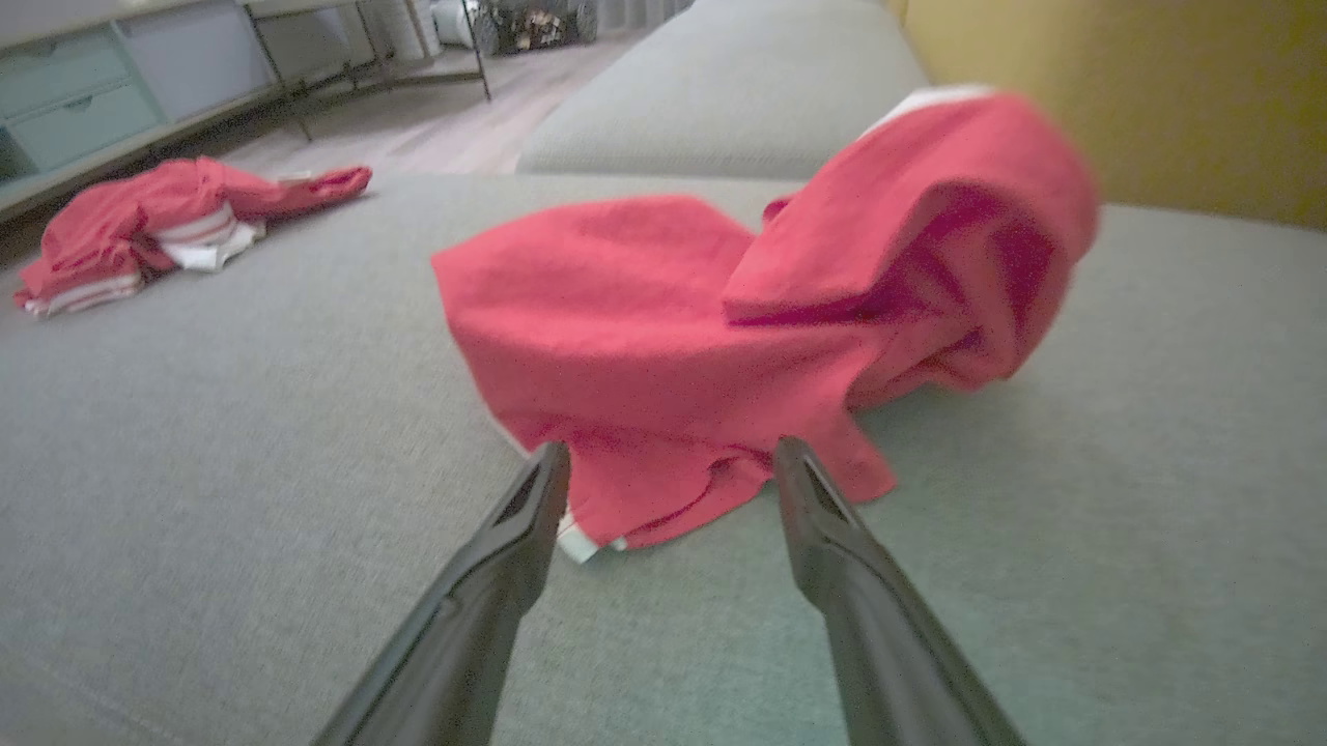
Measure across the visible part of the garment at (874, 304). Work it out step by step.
Real size ≈ 20.0 cm
Opposite edges: (497, 419), (1093, 238)
Size in the image = √((1093 - 497)² + (419 - 238)²) = 623 px
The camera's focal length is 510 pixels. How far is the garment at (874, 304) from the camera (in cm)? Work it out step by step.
Depth = focal length × real size / size in the image = 510 × 20.0 / 623 = 16.4 cm
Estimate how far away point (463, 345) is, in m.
0.17
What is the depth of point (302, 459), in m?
0.24
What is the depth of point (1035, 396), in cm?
22.1
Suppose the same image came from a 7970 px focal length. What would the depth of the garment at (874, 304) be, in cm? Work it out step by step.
Depth = focal length × real size / size in the image = 7970 × 20.0 / 623 = 255.9 cm
